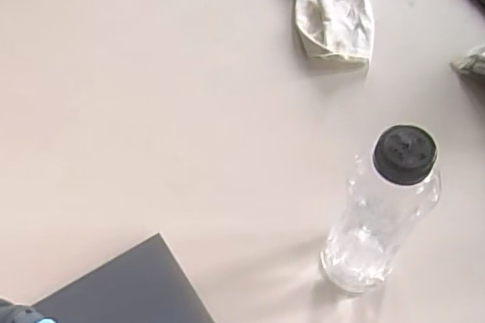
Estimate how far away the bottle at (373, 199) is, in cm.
45.7
